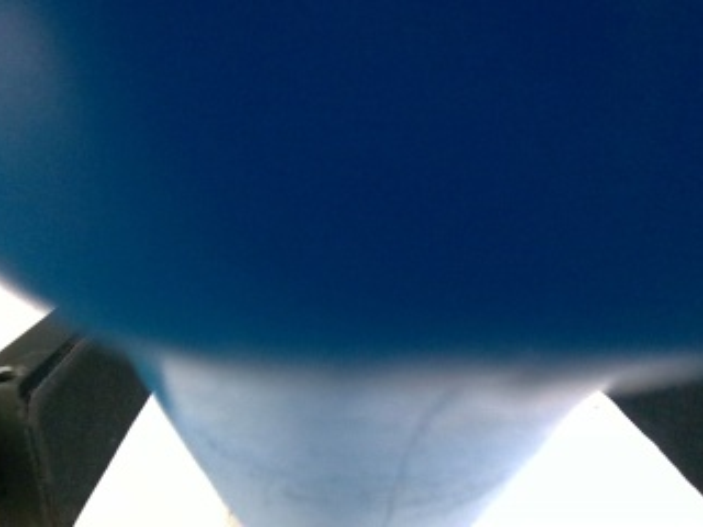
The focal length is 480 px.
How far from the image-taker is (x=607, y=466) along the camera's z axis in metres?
0.156

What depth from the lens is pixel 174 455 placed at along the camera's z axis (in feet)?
0.499

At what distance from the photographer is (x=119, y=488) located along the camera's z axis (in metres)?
0.145

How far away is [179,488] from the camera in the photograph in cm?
14.6

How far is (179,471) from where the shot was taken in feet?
0.489

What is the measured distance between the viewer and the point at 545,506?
0.148 metres

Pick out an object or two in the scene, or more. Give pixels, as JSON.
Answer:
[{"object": "blue bottle", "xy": [394, 187]}]

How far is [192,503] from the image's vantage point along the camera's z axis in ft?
0.472

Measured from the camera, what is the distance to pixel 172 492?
0.145 meters
